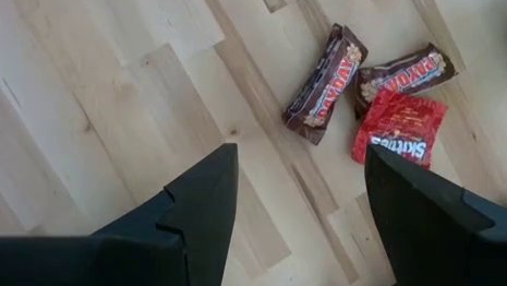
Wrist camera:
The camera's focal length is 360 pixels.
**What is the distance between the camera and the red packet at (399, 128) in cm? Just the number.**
31.9

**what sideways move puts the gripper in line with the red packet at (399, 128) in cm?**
right 9.9

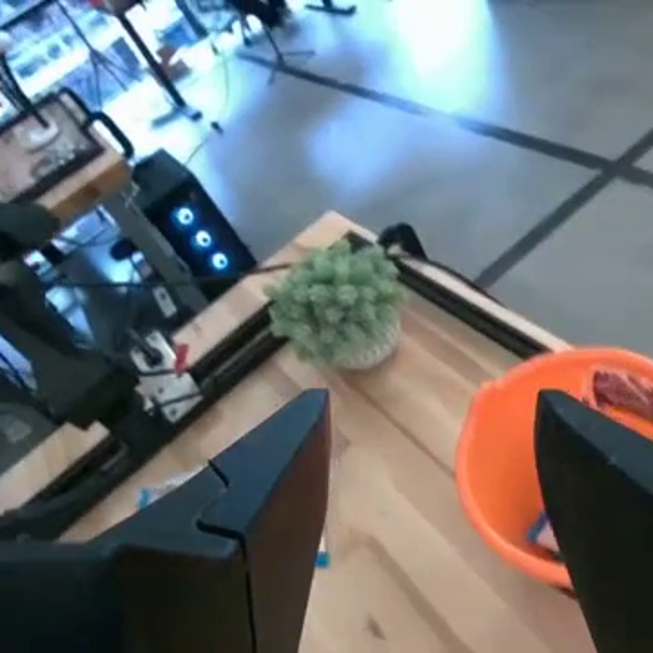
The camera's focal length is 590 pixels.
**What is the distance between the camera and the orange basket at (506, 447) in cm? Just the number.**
44.8

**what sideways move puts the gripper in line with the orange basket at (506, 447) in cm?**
right 7.7

